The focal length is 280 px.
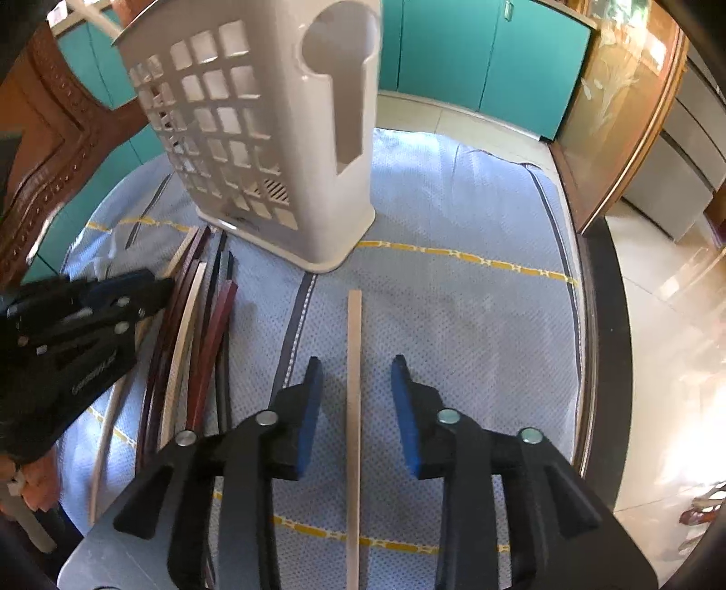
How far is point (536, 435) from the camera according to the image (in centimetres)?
6.1

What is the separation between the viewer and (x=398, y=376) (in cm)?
10.5

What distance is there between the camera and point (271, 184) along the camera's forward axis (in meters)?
0.114

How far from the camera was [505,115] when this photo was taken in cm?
103.8

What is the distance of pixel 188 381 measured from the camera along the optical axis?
122 millimetres

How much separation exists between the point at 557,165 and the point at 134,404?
4.961ft

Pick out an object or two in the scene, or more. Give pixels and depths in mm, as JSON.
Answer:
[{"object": "blue cloth", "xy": [453, 317], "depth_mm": 138}, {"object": "lone tan chopstick", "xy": [354, 408], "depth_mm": 118}]

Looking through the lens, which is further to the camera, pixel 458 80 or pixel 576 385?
pixel 458 80

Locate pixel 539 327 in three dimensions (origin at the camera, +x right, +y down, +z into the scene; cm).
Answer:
(10.1, 1.9, 13.3)

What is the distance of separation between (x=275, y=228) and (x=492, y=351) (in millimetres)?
130

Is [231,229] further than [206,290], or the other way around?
[231,229]

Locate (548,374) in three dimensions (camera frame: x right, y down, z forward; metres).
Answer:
(0.101, 0.043, 0.120)

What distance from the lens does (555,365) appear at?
12.1 cm

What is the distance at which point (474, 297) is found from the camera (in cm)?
14.3

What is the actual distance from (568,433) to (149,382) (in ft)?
0.760

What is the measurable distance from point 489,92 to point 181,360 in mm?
1489

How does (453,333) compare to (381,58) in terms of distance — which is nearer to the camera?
(453,333)

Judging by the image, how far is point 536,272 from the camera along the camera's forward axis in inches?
5.88
